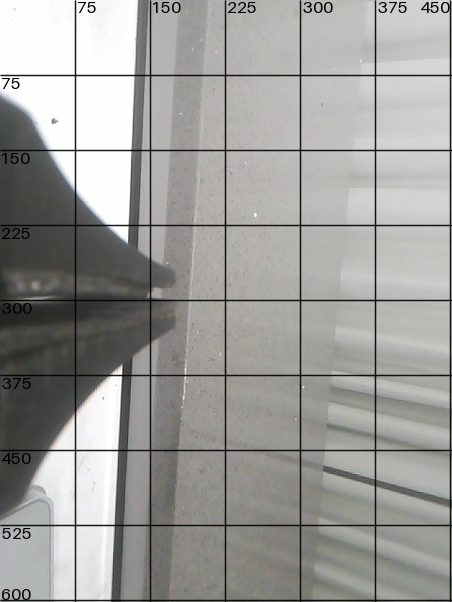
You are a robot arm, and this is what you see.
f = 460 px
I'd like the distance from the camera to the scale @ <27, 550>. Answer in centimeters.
43.3
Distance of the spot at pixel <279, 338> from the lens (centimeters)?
77.3
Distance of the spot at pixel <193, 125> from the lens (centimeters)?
51.3
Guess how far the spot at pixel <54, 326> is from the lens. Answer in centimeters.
7.1
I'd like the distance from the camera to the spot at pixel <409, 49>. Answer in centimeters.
102.5
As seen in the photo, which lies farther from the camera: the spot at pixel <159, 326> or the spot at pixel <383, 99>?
spot at pixel <383, 99>
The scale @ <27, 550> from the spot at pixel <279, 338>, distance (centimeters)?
46.0
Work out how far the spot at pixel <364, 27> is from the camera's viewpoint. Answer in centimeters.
103.8
